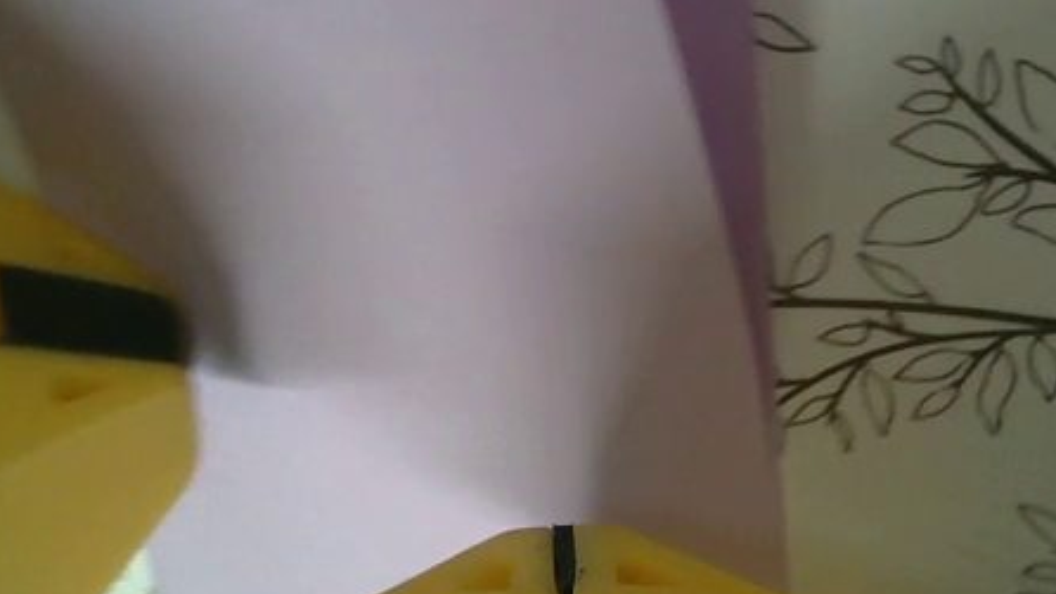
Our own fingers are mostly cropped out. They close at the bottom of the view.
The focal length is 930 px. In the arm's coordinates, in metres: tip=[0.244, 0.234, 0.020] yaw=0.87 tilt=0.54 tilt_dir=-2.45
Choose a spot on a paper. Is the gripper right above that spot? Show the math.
Paper: pixel (332, 10)
Spot straight below the gripper: (593, 536)
Offset right in the picture ≈ -0.027 m
Offset up in the picture ≈ 0.054 m
Picture right, in the arm's axes = (cos(yaw), sin(yaw)) = (cos(0.87), sin(0.87)) = (0.645, 0.764)
Picture up, in the arm's axes = (-sin(yaw), cos(yaw)) = (-0.764, 0.645)
Move = offset right × picture right + offset up × picture up = -0.027 × (0.645, 0.764) + 0.054 × (-0.764, 0.645) = (-0.059, 0.014) m
Target = tip + move = (0.244, 0.234) + (-0.059, 0.014) = (0.185, 0.248) m
Distance to move = √((-0.059)² + 0.014²) = 0.061 m
Lined up (within 0.02 m)? 0.061 ≥ 0.02, so no
